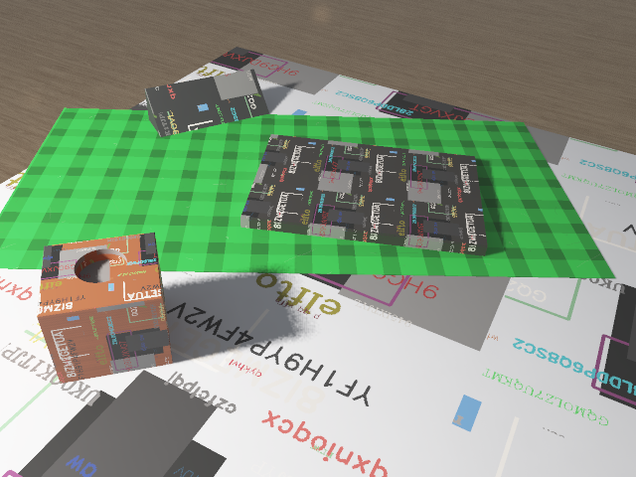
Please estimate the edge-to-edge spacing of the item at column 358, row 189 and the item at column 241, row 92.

about 2.3 in

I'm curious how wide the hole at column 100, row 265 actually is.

about 1.3 in

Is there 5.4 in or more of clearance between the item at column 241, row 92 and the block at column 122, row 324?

yes

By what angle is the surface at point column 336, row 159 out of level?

about 0 degrees

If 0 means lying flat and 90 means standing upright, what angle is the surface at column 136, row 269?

about 0 degrees

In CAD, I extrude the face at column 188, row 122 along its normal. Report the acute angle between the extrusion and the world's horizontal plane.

about 48 degrees

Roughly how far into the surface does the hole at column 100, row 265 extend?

about 0.4 in

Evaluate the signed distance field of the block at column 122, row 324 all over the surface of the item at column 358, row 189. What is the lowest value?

about 4.0 in

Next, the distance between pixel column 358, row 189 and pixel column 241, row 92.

about 8.2 in

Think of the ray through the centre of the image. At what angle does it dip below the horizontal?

about 40 degrees

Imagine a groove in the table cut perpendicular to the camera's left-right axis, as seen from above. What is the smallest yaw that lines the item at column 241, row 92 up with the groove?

about 58 degrees

